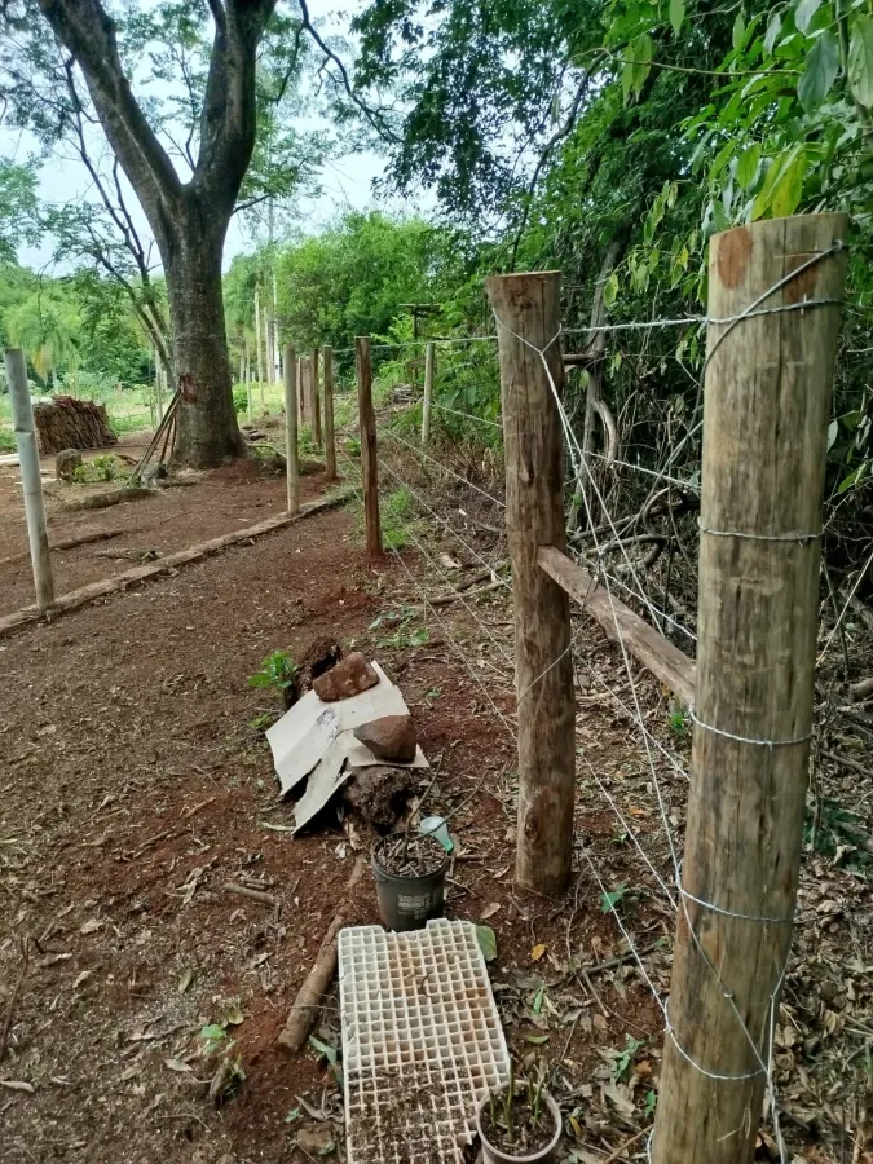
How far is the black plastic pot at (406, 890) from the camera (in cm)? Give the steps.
Edge pixels: (372, 870), (448, 870)
Actual size ≈ 22.0 cm
Apparent size = 448 - 372 = 76 px
Focal length ≈ 750 px
Distance from the camera = focal length × actual size / apparent size = 750 × 22.0 / 76 = 217.1 cm
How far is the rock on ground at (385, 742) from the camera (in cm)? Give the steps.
Edge pixels: (354, 736), (416, 736)
Actual size ≈ 23.2 cm
Apparent size = 416 - 354 = 62 px
Distance from the camera = focal length × actual size / apparent size = 750 × 23.2 / 62 = 280.6 cm
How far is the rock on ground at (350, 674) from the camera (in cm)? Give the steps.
Edge pixels: (320, 699), (370, 663)
Actual size ≈ 26.6 cm
Apparent size = √((370 - 320)² + (699 - 663)²) = 62 px
Distance from the camera = focal length × actual size / apparent size = 750 × 26.6 / 62 = 321.8 cm
